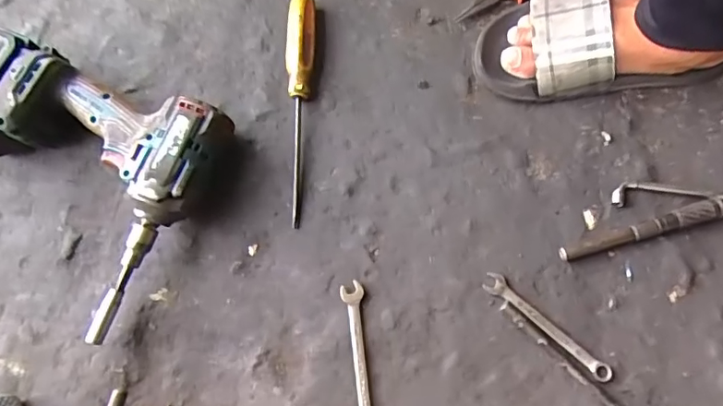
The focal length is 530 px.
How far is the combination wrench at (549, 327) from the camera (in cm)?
48.8
